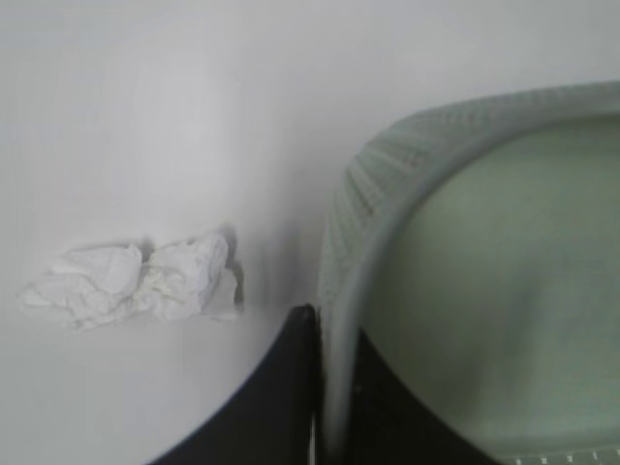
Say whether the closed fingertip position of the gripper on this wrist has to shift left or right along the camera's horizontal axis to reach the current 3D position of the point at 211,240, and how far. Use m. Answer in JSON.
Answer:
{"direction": "left", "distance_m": 0.049}

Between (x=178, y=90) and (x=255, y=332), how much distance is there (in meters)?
0.13

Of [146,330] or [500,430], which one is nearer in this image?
[500,430]

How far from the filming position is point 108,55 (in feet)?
0.73

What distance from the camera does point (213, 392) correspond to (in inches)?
9.99

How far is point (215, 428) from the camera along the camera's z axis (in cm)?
6.9

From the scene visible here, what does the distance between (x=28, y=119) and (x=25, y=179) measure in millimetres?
28

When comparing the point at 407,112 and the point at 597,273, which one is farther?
the point at 407,112

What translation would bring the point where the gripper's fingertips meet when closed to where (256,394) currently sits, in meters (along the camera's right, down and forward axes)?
(-0.012, -0.003, -0.041)

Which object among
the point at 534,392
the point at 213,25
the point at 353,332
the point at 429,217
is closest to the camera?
the point at 353,332

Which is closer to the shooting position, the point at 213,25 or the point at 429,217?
the point at 429,217

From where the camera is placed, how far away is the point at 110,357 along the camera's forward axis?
0.803 feet

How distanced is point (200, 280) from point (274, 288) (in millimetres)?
49

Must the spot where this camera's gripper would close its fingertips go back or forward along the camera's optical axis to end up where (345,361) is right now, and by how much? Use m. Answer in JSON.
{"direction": "back", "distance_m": 0.030}

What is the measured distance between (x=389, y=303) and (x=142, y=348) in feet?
0.48

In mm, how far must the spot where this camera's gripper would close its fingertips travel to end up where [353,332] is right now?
21

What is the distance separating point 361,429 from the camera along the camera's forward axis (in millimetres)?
70

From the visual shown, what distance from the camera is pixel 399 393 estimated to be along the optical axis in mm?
80

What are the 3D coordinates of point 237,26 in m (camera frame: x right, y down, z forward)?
(-0.036, -0.092, 0.229)

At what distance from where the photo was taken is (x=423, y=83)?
0.806 ft

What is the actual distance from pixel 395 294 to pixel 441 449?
0.331 feet

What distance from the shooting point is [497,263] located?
0.551 feet

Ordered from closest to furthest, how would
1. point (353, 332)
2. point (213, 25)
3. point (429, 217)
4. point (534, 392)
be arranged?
point (353, 332), point (429, 217), point (534, 392), point (213, 25)

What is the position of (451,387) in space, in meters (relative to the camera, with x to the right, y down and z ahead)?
(0.051, 0.062, 0.175)

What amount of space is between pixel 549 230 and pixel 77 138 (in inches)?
8.18

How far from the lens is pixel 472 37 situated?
0.804ft

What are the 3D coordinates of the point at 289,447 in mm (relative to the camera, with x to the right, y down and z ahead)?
(-3, 31, 65)
